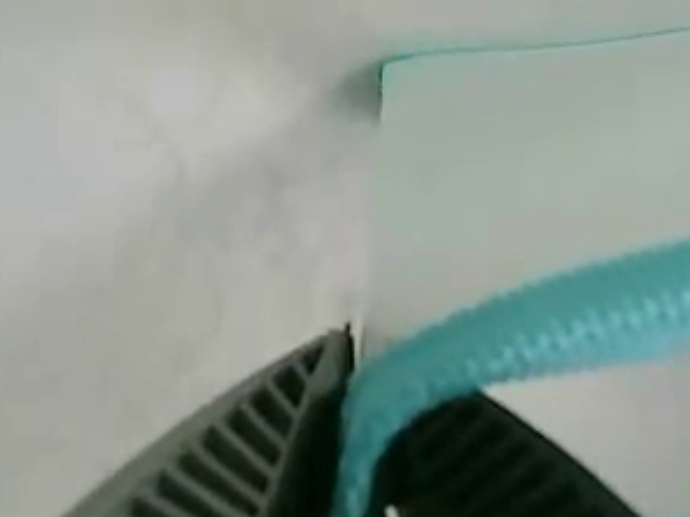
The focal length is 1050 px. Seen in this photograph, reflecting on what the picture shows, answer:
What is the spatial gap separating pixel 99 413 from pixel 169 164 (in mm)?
69

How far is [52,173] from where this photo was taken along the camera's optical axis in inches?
11.36

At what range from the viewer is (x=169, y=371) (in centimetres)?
29.1

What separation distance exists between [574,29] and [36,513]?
19.5 centimetres

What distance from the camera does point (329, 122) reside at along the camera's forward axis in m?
0.29

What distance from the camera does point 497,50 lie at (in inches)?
11.28

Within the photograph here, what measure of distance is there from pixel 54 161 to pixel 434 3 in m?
0.11

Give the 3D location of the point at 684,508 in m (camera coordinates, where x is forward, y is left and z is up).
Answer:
(0.287, -0.091, -0.067)

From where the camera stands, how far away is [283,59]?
287 mm

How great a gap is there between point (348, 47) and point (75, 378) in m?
0.12

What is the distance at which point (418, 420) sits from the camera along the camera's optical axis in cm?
11.8

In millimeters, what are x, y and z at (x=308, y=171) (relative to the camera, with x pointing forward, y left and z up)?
(289, 10, 24)

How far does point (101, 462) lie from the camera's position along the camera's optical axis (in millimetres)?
292

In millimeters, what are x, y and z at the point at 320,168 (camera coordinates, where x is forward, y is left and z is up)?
(289, 7, 25)

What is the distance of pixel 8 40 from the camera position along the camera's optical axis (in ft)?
0.94

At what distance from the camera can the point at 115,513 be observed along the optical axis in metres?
0.10

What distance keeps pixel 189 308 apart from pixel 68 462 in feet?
0.17
